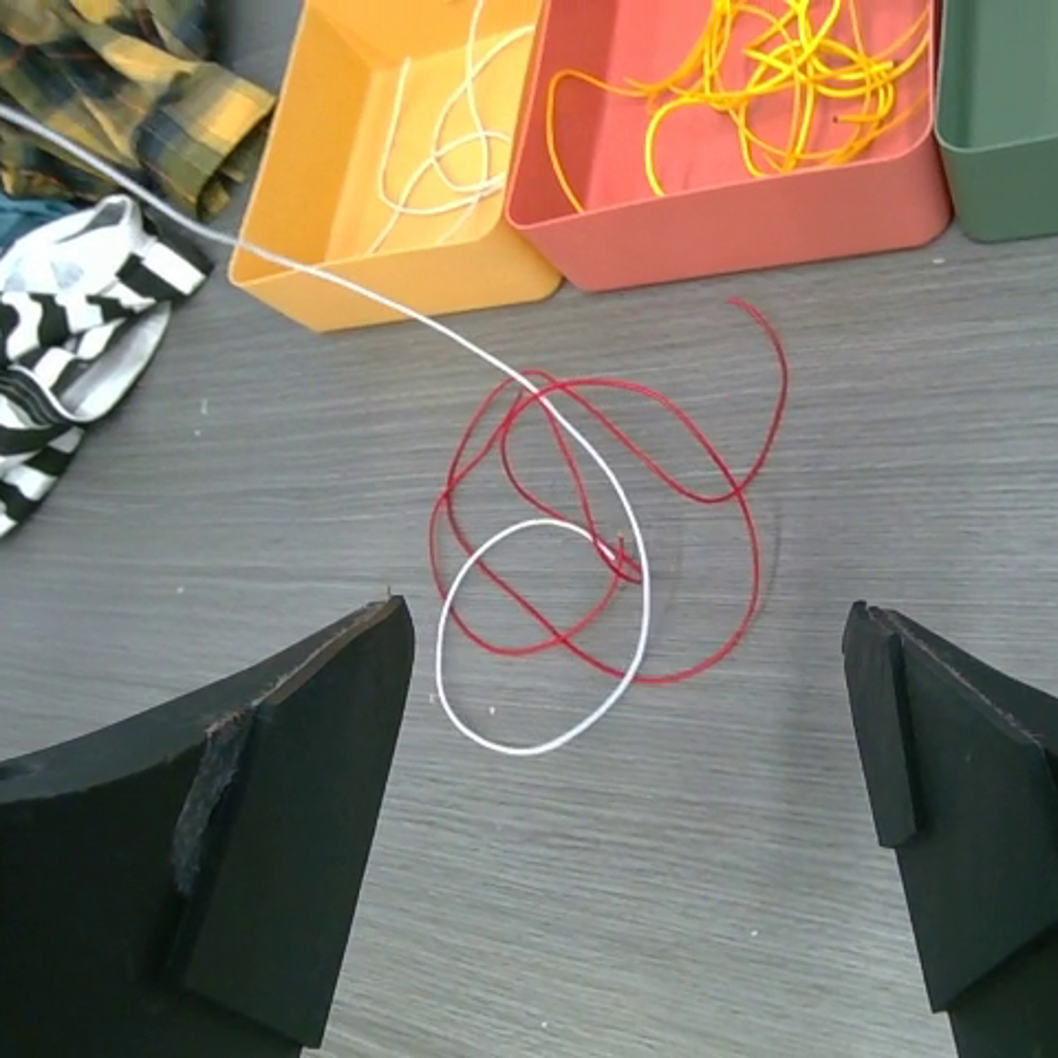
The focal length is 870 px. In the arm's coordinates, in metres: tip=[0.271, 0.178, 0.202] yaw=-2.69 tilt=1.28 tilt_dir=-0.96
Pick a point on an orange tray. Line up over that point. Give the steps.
Orange tray: at (721, 219)
Going straight down, the gripper lands at: (881, 749)
Offset right in the image ≈ -0.033 m
Offset up in the image ≈ 0.205 m
Image right, in the arm's axes = (cos(yaw), sin(yaw)) = (cos(-2.69), sin(-2.69)) = (-0.900, -0.436)
Image up, in the arm's axes = (-sin(yaw), cos(yaw)) = (0.436, -0.900)
Move = offset right × image right + offset up × image up = -0.033 × (-0.900, -0.436) + 0.205 × (0.436, -0.900) = (0.119, -0.170) m
New position = tip + move = (0.271, 0.178) + (0.119, -0.170) = (0.390, 0.008) m
Distance to move = √(0.119² + (-0.170)²) = 0.208 m
Lined up to begin with (within 0.02 m)? 0.208 ≥ 0.02, so no
